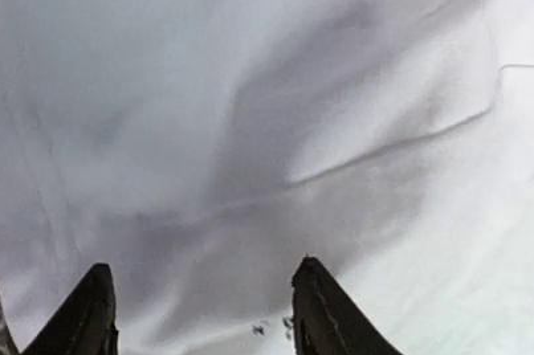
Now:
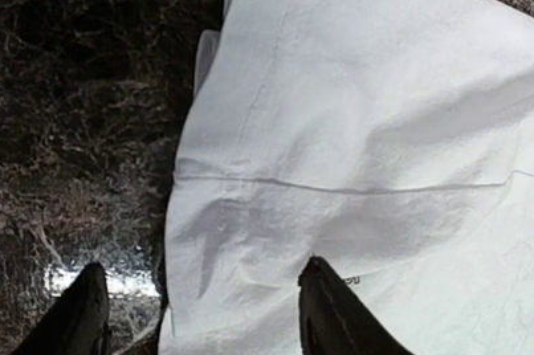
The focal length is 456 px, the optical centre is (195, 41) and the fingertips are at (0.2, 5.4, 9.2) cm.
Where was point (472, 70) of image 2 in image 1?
out of view
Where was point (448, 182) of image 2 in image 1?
[382, 142]
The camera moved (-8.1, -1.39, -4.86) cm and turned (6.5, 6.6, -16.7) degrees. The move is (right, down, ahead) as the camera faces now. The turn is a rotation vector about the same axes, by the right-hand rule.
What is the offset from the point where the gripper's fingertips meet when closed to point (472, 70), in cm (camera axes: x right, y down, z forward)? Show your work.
In image 1: out of view, so can't triangulate
Estimated depth ≈ 17.1 cm
Right of the camera ≈ 11.9 cm
Down from the camera ≈ 1.3 cm
Offset = (right, down, depth) - fingertips = (11.9, 1.3, 17.1) - (0.2, 5.4, 9.2) = (11.7, -4.1, 7.9) cm
Between the fingers? no
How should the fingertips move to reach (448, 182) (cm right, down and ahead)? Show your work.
In image 1: (382, 142)
Lens distortion: too large to triangulate
Estimated depth ≈ 16.4 cm
Right of the camera ≈ 10.6 cm
Down from the camera ≈ 5.9 cm
Offset = (right, down, depth) - fingertips = (10.6, 5.9, 16.4) - (0.2, 5.4, 9.2) = (10.4, 0.5, 7.2) cm
Between the fingers? no
